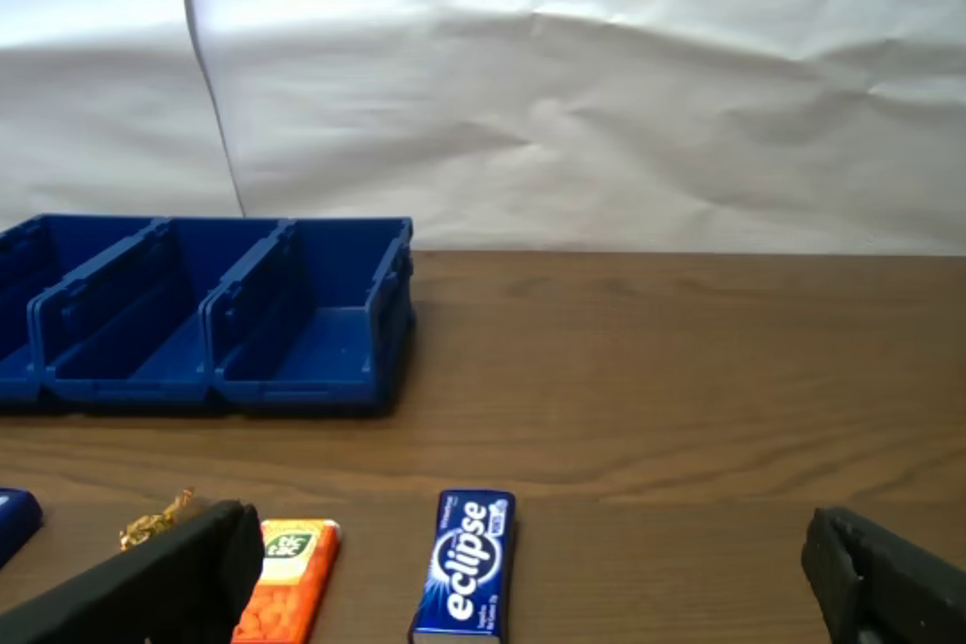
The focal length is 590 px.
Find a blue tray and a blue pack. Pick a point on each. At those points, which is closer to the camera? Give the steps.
Blue tray: at (161, 312), depth ≈ 44.2 cm
Blue pack: at (460, 614), depth ≈ 23.7 cm
Depths: 23.7 < 44.2
Closer: blue pack
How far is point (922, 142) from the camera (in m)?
0.551
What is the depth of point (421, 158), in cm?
54.8
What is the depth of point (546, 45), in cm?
50.0
